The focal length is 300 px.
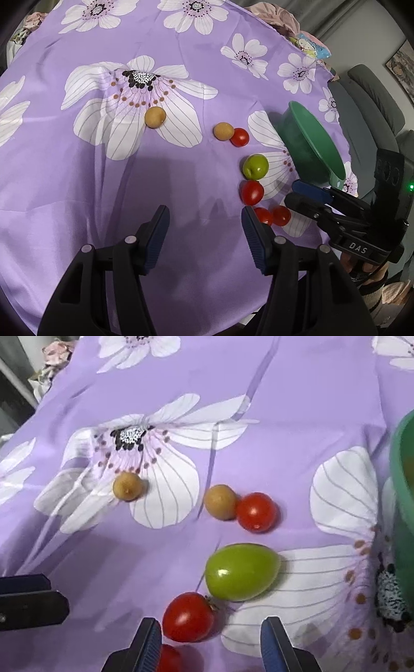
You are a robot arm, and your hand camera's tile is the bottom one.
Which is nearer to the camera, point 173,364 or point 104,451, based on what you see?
point 104,451

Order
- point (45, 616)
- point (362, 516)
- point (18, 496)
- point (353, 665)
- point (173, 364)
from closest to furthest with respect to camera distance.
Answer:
point (353, 665) < point (45, 616) < point (362, 516) < point (18, 496) < point (173, 364)

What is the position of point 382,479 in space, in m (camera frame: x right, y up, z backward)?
(0.138, 0.024, -0.213)

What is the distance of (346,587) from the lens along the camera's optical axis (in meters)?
0.14

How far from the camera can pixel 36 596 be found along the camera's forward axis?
5.27 inches

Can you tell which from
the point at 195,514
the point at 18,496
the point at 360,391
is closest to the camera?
the point at 195,514

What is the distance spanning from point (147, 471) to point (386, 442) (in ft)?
0.73

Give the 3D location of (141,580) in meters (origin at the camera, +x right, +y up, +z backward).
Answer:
(-0.047, -0.054, -0.207)

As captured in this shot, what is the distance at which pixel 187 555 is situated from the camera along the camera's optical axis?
21.4 cm

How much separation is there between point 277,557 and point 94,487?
8.20 inches

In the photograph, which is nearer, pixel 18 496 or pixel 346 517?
pixel 346 517

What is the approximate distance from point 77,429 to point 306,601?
1.322ft

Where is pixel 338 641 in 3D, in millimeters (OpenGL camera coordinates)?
(58, -59, -115)

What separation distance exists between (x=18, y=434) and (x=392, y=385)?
0.63m

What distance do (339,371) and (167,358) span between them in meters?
0.33

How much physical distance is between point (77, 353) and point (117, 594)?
712 millimetres

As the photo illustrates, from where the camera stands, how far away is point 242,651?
0.15m

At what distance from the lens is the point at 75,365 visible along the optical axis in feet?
2.19

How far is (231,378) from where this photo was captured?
0.41 meters

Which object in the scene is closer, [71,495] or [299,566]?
[299,566]

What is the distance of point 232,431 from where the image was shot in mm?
261

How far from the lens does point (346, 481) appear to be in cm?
18.9

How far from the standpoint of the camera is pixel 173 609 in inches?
6.30
